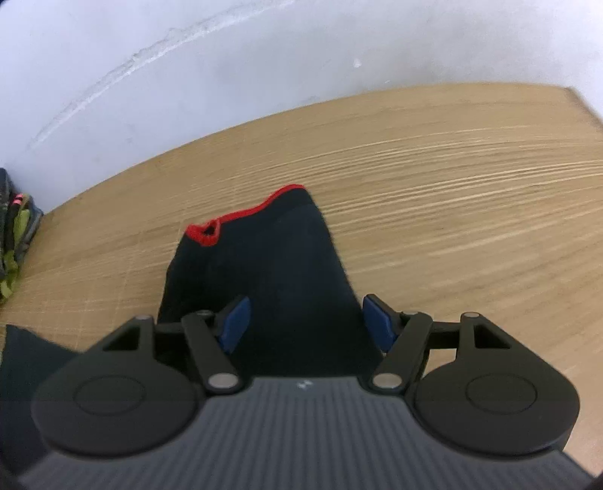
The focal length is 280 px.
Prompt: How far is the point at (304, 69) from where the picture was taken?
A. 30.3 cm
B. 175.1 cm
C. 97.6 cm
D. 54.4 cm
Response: A.

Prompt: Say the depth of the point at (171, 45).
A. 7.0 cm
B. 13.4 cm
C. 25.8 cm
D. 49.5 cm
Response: C.

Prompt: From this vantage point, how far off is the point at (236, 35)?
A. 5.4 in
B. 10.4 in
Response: B.

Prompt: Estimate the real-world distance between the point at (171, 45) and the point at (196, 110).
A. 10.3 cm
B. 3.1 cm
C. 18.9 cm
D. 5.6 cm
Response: A.

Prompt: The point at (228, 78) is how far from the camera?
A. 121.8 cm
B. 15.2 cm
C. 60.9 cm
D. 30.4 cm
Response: D.

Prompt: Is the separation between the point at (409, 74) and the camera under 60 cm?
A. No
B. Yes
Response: B.

